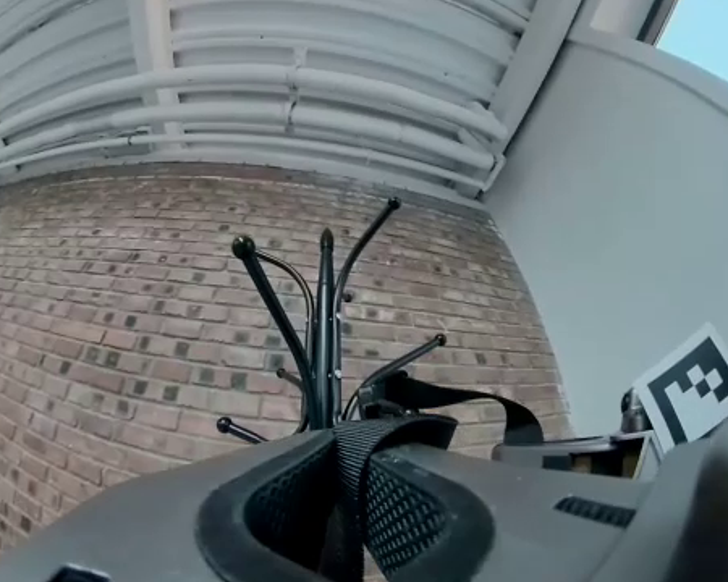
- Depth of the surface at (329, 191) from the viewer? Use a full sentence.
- The range from the camera to the surface at (329, 191) is 42.5 inches.
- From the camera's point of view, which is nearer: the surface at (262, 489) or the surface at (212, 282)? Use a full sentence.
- The surface at (262, 489) and the surface at (212, 282) differ in depth, and the closer of them is the surface at (262, 489).
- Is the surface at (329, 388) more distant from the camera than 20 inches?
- No.
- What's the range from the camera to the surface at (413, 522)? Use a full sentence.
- The distance from the camera to the surface at (413, 522) is 2.4 inches.
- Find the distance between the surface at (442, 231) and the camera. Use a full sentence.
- The surface at (442, 231) lies at roughly 44.2 inches from the camera.
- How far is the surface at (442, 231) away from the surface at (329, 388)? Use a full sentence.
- A string stretched from the surface at (442, 231) to the surface at (329, 388) would measure 40.3 inches.
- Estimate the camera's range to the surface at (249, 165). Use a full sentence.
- By my estimate, the surface at (249, 165) is 42.4 inches from the camera.
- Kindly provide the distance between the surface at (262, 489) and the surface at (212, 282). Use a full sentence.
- The actual distance between the surface at (262, 489) and the surface at (212, 282) is close to 28.7 inches.
